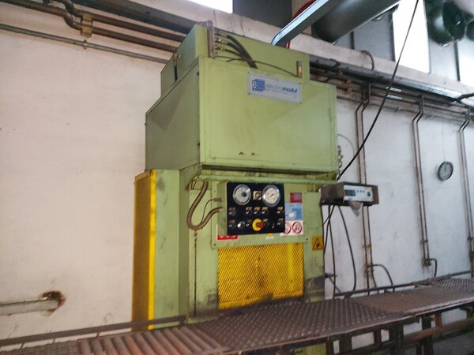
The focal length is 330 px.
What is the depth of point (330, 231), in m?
2.082
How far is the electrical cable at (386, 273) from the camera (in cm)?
375.4
